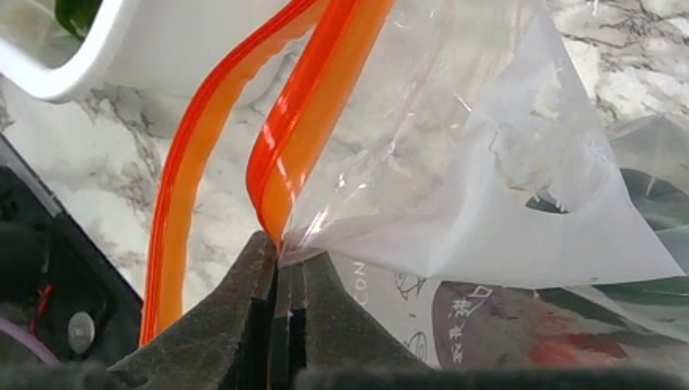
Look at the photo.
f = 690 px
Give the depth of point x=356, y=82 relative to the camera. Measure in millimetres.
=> About 121 millimetres.
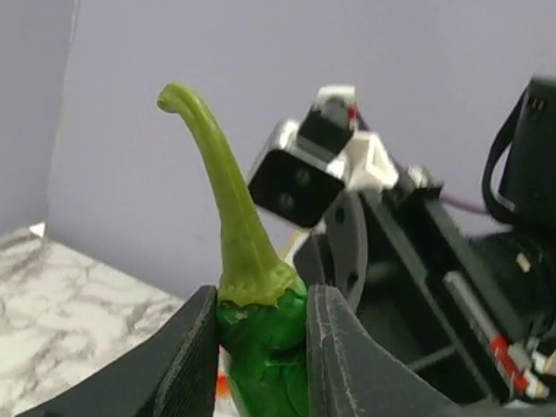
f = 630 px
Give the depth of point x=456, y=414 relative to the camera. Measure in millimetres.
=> About 34 millimetres.
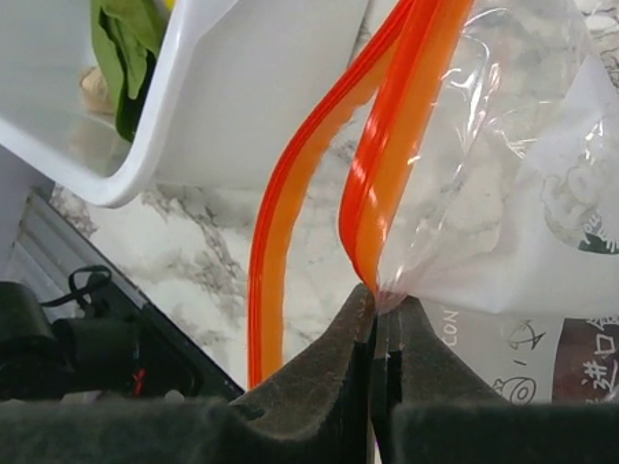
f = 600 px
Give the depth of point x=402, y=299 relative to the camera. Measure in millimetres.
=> About 125 millimetres.
